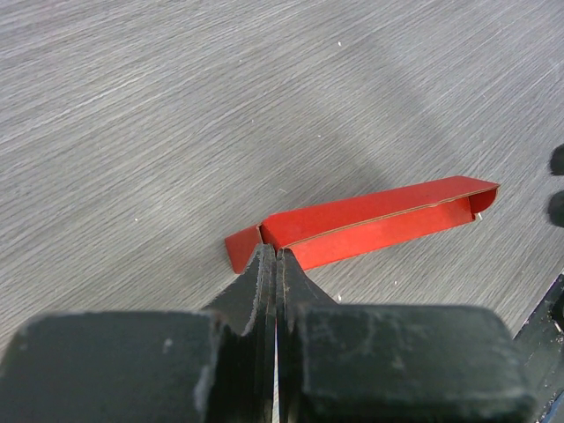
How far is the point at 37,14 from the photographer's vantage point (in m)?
0.22

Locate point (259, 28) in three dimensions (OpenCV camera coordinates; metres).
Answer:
(-0.018, -0.146, 0.272)

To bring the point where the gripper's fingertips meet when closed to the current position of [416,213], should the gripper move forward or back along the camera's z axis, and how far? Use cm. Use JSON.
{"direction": "forward", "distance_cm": 3.8}

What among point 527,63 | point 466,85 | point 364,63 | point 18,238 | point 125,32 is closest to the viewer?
point 18,238

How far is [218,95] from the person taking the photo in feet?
0.81

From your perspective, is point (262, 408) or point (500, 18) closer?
point (262, 408)

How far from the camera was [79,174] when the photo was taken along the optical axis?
0.682 feet

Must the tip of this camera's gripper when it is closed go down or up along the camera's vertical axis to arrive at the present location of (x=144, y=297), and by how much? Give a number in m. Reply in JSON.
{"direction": "down", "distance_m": 0.032}

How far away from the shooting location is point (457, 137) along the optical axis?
31.6 centimetres

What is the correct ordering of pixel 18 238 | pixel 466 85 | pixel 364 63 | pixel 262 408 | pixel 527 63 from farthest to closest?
pixel 527 63 > pixel 466 85 > pixel 364 63 > pixel 18 238 > pixel 262 408

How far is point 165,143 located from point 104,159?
3.8 centimetres

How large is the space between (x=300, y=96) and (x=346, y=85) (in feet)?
0.15

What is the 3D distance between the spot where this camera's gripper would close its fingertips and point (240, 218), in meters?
0.09

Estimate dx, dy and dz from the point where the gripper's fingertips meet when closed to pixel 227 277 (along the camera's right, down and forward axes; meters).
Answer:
(-0.032, 0.023, 0.074)

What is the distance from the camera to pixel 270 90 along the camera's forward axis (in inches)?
10.36

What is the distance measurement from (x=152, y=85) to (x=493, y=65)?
0.34 metres

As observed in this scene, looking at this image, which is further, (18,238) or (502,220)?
(502,220)

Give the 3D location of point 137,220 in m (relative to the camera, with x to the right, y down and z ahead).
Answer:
(-0.090, 0.005, 0.213)

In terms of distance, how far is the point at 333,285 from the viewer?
246 millimetres

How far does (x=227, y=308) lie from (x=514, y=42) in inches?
17.67

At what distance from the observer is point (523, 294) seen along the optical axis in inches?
11.91

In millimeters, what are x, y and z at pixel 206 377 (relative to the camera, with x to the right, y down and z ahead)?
(-7, 16, 33)

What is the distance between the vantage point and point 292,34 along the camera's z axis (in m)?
0.28

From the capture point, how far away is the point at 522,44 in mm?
379

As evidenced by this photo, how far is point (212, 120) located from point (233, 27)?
0.266 ft

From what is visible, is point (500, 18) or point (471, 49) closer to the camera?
point (471, 49)
